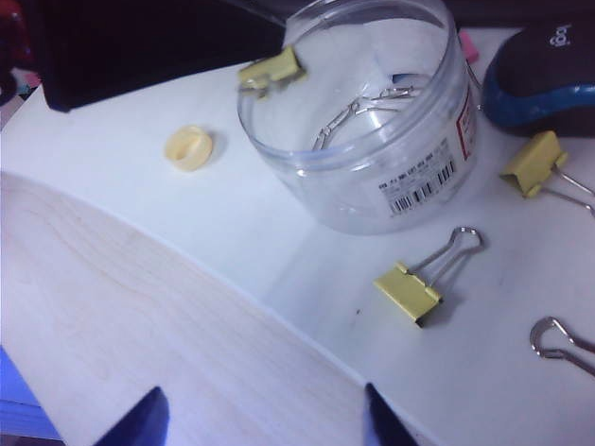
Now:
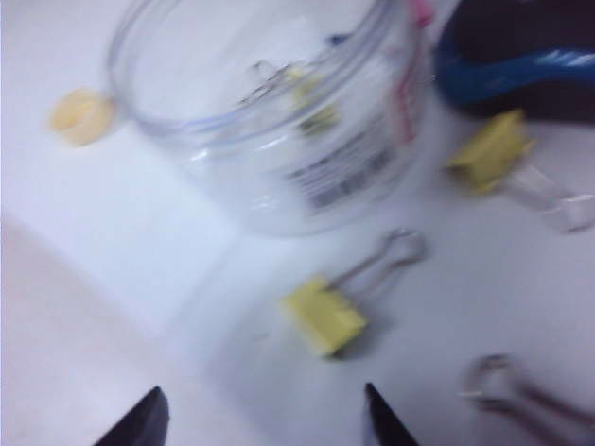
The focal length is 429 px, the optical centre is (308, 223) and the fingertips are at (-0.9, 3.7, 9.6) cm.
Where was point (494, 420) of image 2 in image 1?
[554, 364]
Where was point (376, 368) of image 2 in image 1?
[453, 332]
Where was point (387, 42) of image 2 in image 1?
[451, 85]
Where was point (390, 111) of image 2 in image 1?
[451, 135]
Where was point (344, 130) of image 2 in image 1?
[418, 153]
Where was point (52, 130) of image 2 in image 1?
[167, 159]
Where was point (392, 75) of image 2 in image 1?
[453, 109]
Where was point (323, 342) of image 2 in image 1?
[407, 314]
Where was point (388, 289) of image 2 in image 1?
[456, 272]
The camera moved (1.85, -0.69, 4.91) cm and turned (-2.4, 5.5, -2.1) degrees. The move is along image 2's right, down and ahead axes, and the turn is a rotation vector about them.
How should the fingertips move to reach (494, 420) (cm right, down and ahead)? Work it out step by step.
Match in image 1: (554, 364)
Lens distortion: small
Corrected for the turn = (554, 364) rotated by (2.4, -5.5, 2.1) degrees = (495, 346)
Shift in y = 346 - 420 = -74 px
Pixels from centre = 346 - 223 = 123 px
Depth = (focal length · move down - pixels from centre · move ahead) / shift = (429 · (-0.69) - 123 · 4.91) / (-74) = (-296.01 - 603.93) / (-74) = -899.94 / (-74) = 12.2 cm
Right of the camera = (x - centre x) · depth / focal length = (494 - 308) · 12.2 / 429 = 5.3 cm
Down from the camera = (y - centre y) · depth / focal length = (420 - 223) · 12.2 / 429 = 5.6 cm
Offset = (right, down, depth) - fingertips = (5.3, 5.6, 12.2) - (-0.9, 3.7, 9.6) = (6.2, 1.9, 2.6) cm
Between the fingers? no
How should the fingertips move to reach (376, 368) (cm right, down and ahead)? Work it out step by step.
Match in image 1: (453, 332)
Lens distortion: small
Corrected for the turn = (453, 332) rotated by (2.4, -5.5, 2.1) degrees = (404, 315)
Shift in y = 315 - 368 = -53 px
Pixels from centre = 315 - 223 = 92 px
Depth = (focal length · move down - pixels from centre · move ahead) / shift = (429 · (-0.69) - 92 · 4.91) / (-53) = (-296.01 - 451.72) / (-53) = -747.73 / (-53) = 14.1 cm
Right of the camera = (x - centre x) · depth / focal length = (376 - 308) · 14.1 / 429 = 2.2 cm
Down from the camera = (y - centre y) · depth / focal length = (368 - 223) · 14.1 / 429 = 4.8 cm
Offset = (right, down, depth) - fingertips = (2.2, 4.8, 14.1) - (-0.9, 3.7, 9.6) = (3.1, 1.1, 4.5) cm
Between the fingers? no
